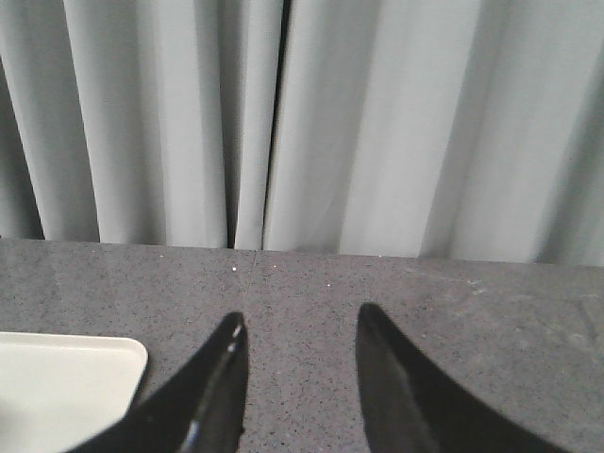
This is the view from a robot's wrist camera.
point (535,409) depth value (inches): 18.1
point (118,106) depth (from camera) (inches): 23.9
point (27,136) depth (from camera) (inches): 24.4
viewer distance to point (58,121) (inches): 25.0
